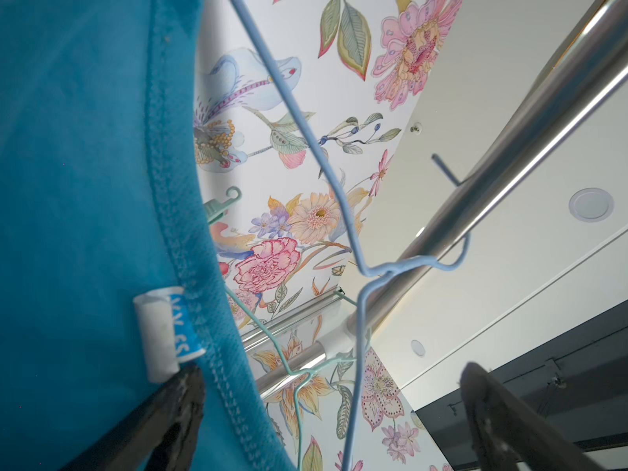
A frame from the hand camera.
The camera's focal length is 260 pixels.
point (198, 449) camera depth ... 0.10 m
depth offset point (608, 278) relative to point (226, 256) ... 0.60 m
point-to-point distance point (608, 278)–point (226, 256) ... 1.56 m
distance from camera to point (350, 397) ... 0.68 m
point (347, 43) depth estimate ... 0.31 m
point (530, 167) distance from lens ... 0.11 m
